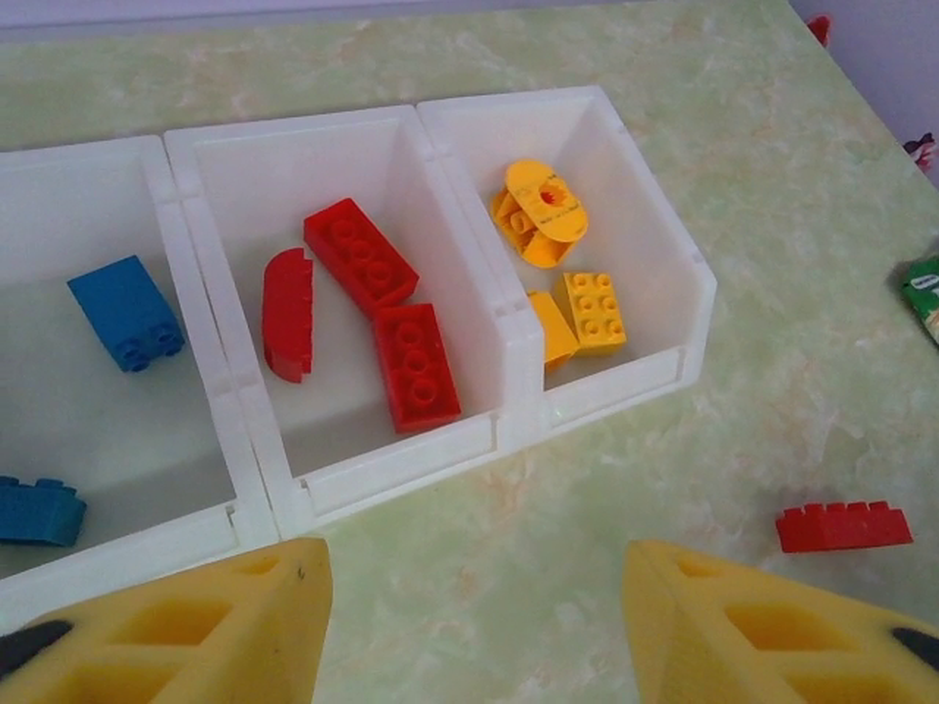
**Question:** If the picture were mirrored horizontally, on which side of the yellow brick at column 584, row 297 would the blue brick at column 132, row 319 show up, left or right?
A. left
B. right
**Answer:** B.

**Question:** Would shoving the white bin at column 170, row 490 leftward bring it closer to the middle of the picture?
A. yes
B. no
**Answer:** B.

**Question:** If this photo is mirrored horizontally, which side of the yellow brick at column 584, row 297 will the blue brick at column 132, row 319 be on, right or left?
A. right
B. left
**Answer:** A.

